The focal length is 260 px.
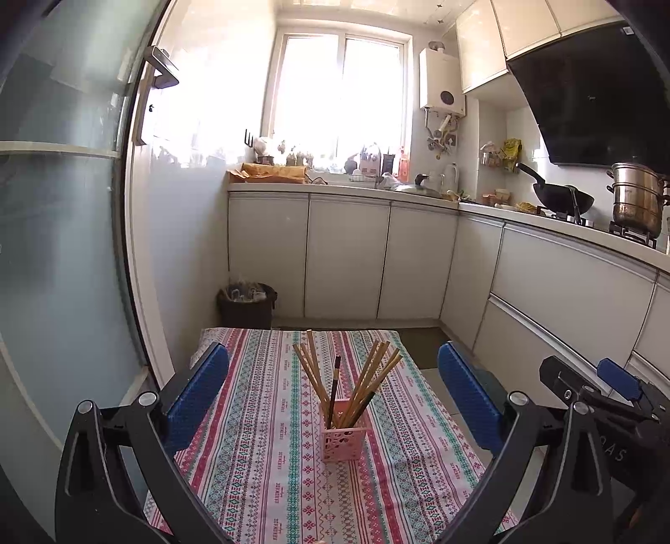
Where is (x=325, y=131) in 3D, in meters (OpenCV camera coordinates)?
(-0.072, -1.081, 1.744)

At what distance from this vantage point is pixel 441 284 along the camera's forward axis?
143.4 centimetres

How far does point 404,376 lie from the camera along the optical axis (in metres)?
0.635

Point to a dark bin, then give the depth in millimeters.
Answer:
(247,304), 1056 millimeters

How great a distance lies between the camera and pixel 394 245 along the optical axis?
1333mm

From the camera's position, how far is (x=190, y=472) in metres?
0.293

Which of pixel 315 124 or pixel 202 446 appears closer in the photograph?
pixel 202 446

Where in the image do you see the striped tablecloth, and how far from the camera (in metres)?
[259, 460], 0.361 metres

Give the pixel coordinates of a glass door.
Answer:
(54, 251)

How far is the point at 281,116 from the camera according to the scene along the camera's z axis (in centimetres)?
167.7

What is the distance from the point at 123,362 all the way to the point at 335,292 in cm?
113.7

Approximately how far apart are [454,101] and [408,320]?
1.619 m

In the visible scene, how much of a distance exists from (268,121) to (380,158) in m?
0.890

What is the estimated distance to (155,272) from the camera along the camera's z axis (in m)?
0.573

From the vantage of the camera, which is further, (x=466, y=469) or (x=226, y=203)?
(x=226, y=203)

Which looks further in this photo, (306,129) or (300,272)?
(306,129)

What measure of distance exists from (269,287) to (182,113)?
2.894 ft

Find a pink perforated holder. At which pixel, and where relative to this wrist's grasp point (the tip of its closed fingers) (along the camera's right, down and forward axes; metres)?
[343, 438], offset (0.013, 0.236, 0.233)

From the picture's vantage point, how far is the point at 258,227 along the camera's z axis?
4.048 feet

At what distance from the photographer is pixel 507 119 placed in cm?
134.8

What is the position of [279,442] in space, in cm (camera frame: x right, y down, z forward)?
(-10.6, 32.4, 41.1)
